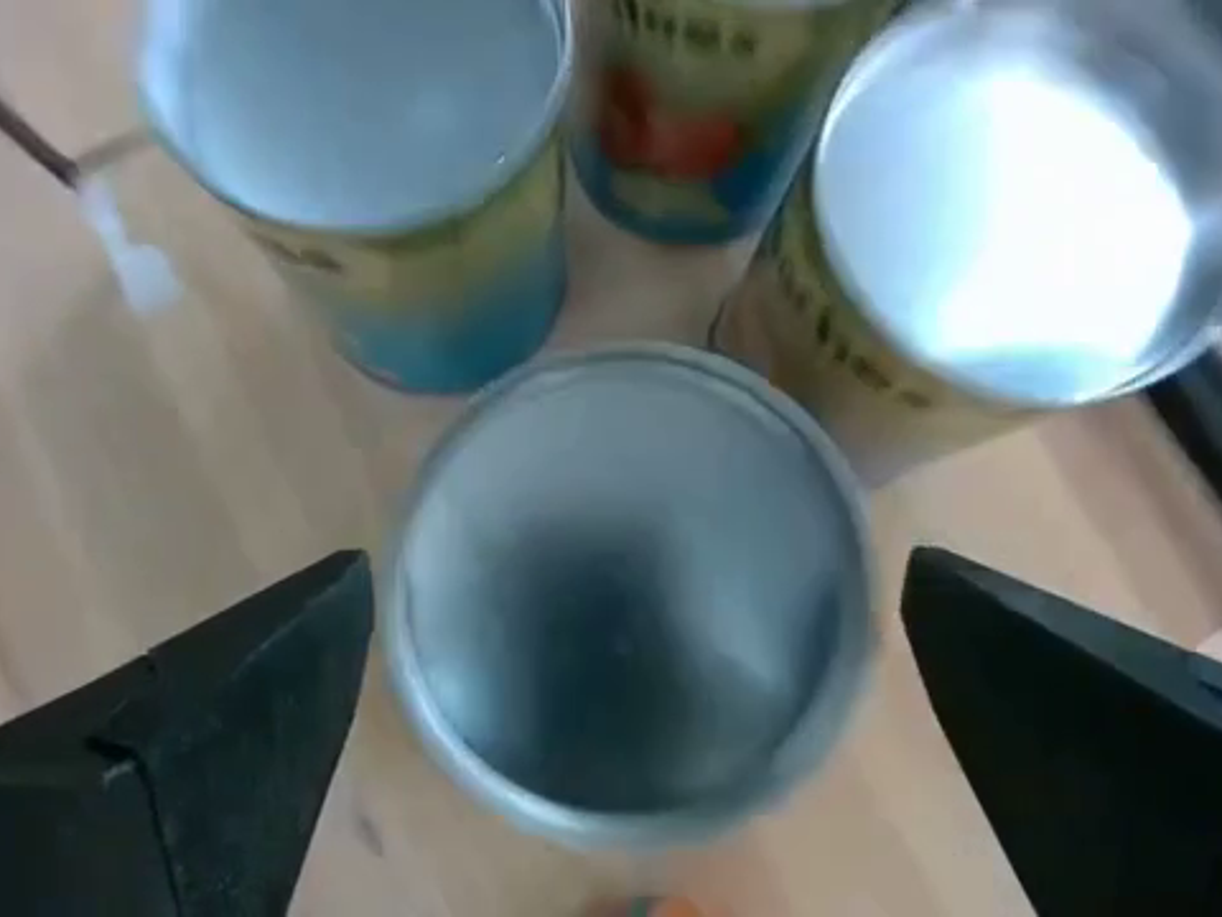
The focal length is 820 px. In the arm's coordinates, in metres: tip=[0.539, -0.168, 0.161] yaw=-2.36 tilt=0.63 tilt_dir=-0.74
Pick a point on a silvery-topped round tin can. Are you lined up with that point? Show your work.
Silvery-topped round tin can: pixel (625, 599)
Going straight down, the gripper lands at: (664, 602)
Offset right in the picture ≈ -0.005 m
Offset up in the picture ≈ 0.001 m
Picture right, in the arm's axes = (cos(yaw), sin(yaw)) = (cos(-2.36), sin(-2.36)) = (-0.710, -0.704)
Picture up, in the arm's axes = (-sin(yaw), cos(yaw)) = (0.704, -0.710)
Move = offset right × picture right + offset up × picture up = -0.005 × (-0.710, -0.704) + 0.001 × (0.704, -0.710) = (0.004, 0.003) m
New position = tip + move = (0.539, -0.168) + (0.004, 0.003) = (0.543, -0.165) m
Distance to move = √(0.004² + 0.003²) = 0.005 m
Lined up (within 0.02 m)? 0.005 < 0.02, so yes
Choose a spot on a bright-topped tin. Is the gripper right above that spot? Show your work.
Bright-topped tin: pixel (1004, 217)
Going straight down, the gripper lands at: (664, 602)
Offset right in the picture ≈ 0.051 m
Offset up in the picture ≈ 0.056 m
Picture right, in the arm's axes = (cos(yaw), sin(yaw)) = (cos(-2.36), sin(-2.36)) = (-0.710, -0.704)
Picture up, in the arm's axes = (-sin(yaw), cos(yaw)) = (0.704, -0.710)
Move = offset right × picture right + offset up × picture up = 0.051 × (-0.710, -0.704) + 0.056 × (0.704, -0.710) = (0.003, -0.076) m
New position = tip + move = (0.539, -0.168) + (0.003, -0.076) = (0.542, -0.244) m
Distance to move = √(0.003² + (-0.076)²) = 0.076 m
Lined up (within 0.02 m)? 0.076 ≥ 0.02, so no
